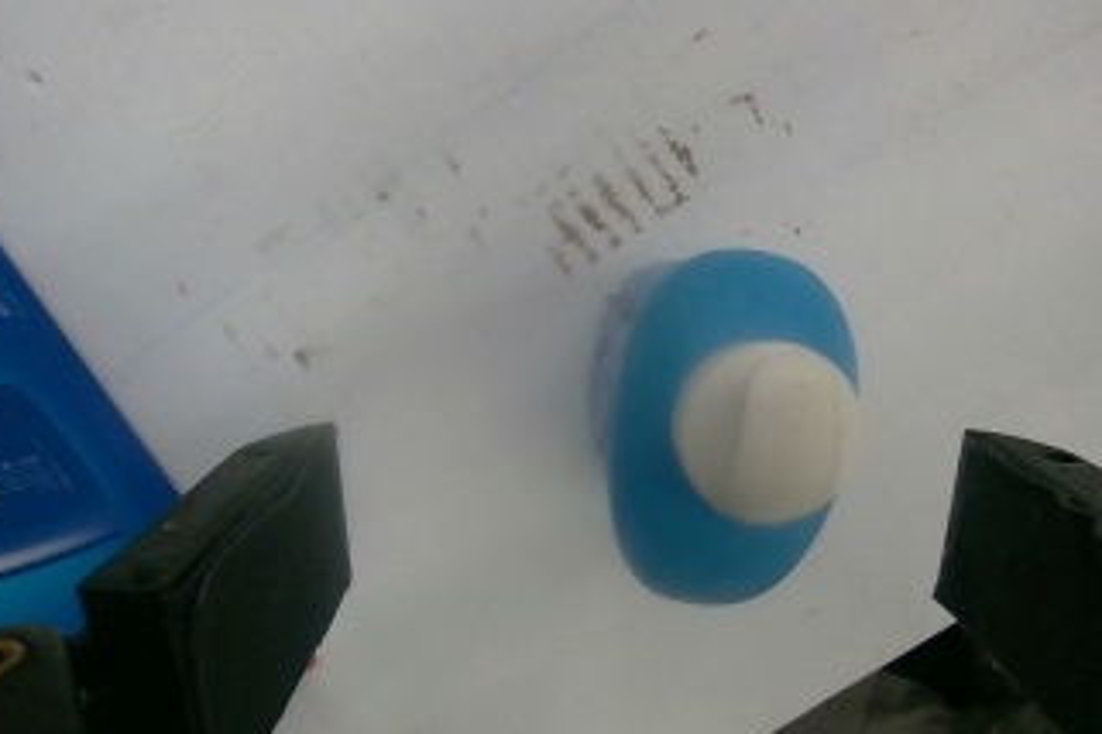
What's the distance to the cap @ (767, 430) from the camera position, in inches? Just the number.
4.9
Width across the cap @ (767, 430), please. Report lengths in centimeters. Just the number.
3.0
